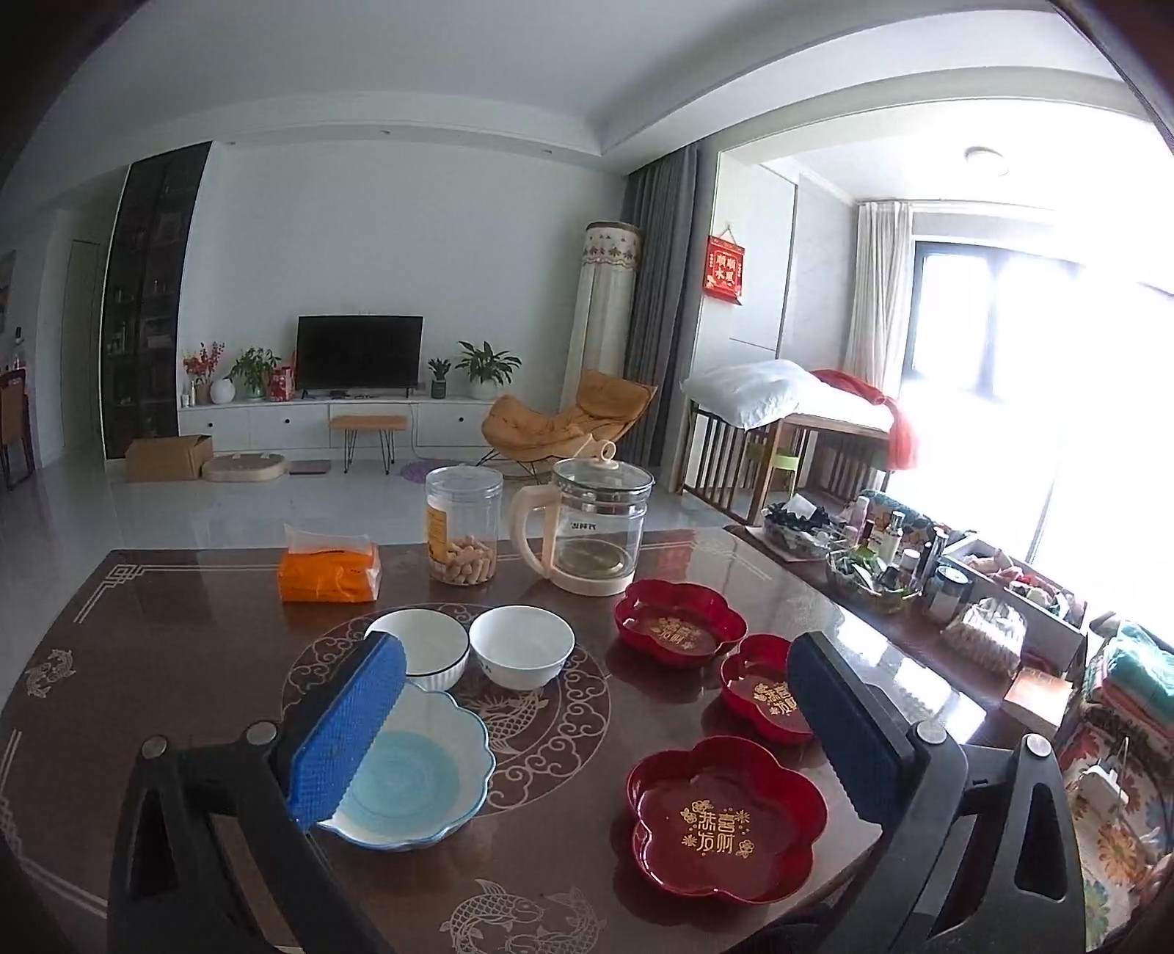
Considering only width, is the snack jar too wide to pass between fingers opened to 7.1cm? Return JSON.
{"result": true}
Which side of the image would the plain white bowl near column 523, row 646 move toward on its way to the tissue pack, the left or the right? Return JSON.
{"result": "left"}
